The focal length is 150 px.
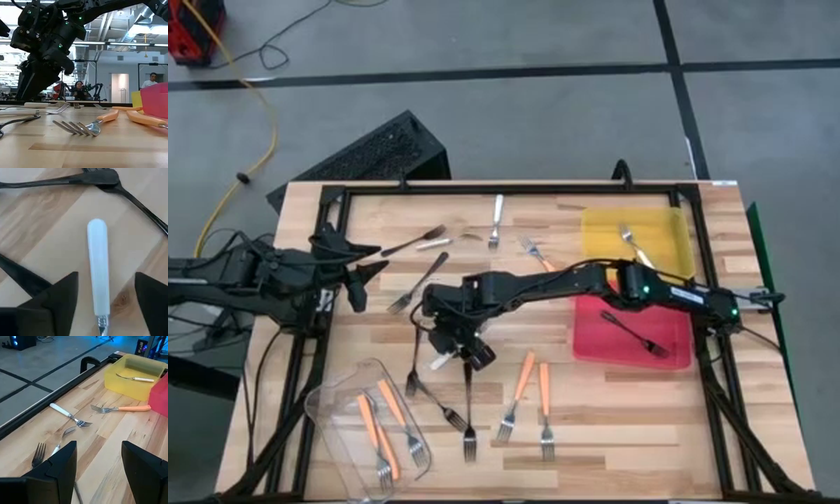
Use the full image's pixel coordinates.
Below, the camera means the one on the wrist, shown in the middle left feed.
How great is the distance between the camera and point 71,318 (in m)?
0.087

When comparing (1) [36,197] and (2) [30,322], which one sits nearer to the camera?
(2) [30,322]

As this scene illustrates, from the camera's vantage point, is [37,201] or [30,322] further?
[37,201]

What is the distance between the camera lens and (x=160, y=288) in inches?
2.99

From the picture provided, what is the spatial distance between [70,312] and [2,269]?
83 mm

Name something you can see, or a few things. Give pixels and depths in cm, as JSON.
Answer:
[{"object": "white-handled fork", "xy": [98, 261], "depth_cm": 13.3}]

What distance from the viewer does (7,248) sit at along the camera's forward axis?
0.140 meters

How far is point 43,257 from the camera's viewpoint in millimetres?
138

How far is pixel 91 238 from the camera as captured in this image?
5.39 inches

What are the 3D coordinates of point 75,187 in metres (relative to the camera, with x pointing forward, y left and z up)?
(0.150, 0.008, 0.064)

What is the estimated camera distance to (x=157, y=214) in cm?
14.3

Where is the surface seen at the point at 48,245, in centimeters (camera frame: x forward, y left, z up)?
(14.0, 3.2, 0.6)

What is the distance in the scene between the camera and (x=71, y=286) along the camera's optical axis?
0.084 m

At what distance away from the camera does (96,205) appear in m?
0.146

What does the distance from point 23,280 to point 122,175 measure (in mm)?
138

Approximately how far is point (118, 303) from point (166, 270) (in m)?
0.054

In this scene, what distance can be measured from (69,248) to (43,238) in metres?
0.026
